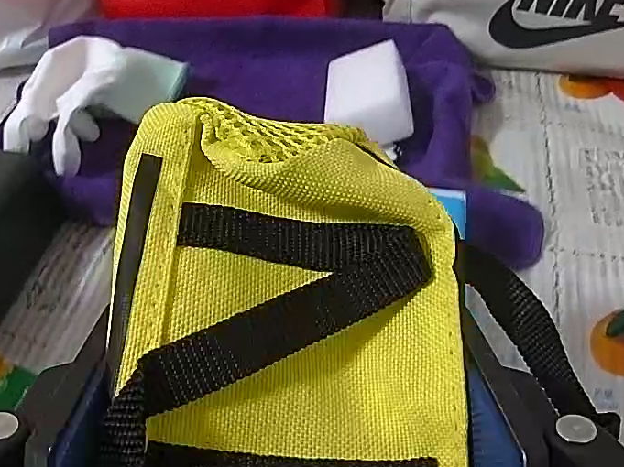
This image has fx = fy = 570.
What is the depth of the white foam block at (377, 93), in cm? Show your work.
Physical span ≈ 5.4 cm
Opposite edges: (326, 102), (408, 89)
Span in pixels = √((408 − 326)² + (102 − 89)²) = 83 px
Depth = focal length × physical span ÷ span in pixels = 570 × 5.4 ÷ 83 = 37.1 cm
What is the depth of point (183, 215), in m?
0.11
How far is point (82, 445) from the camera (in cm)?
7.4
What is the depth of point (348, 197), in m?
0.11
